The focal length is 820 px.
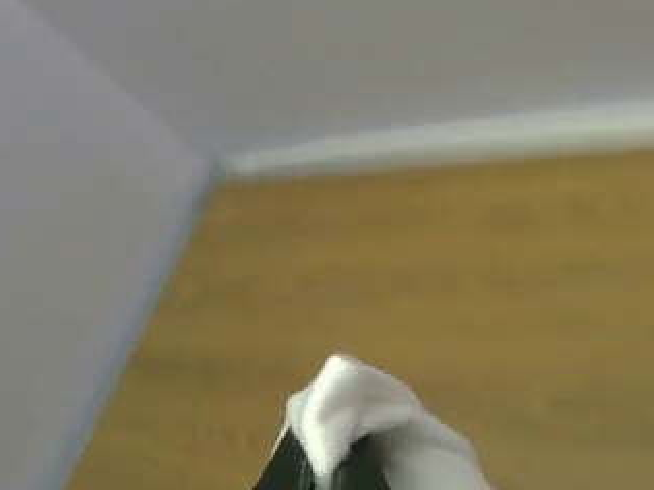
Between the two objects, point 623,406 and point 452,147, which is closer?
point 623,406

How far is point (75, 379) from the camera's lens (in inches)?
38.19

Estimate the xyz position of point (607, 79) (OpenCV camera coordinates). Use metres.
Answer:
(0.226, -0.132, 0.660)

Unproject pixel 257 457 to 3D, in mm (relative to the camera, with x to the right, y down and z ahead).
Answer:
(-64, 199, 745)

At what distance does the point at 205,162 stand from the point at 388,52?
0.407 metres

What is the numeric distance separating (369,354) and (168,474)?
0.250 m

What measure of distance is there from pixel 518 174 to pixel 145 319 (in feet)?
1.702

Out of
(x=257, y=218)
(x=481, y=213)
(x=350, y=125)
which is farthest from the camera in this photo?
(x=257, y=218)

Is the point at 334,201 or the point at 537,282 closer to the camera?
the point at 537,282

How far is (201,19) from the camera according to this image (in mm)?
834

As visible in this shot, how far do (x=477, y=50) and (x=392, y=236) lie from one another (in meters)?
0.204

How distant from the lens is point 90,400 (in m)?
0.981

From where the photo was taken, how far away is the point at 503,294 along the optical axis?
0.680m

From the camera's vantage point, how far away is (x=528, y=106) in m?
0.728

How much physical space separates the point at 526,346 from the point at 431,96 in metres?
0.268

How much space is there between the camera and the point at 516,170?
759mm

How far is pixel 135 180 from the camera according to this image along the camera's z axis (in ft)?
3.396

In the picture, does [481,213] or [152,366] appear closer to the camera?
[481,213]

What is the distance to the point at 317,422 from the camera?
130mm

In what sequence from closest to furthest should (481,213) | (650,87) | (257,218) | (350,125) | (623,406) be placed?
(623,406) → (650,87) → (481,213) → (350,125) → (257,218)

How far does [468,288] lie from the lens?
0.707 metres

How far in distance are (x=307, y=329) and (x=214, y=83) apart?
1.001 feet

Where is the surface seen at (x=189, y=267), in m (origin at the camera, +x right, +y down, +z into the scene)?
(-0.170, 0.030, 1.023)
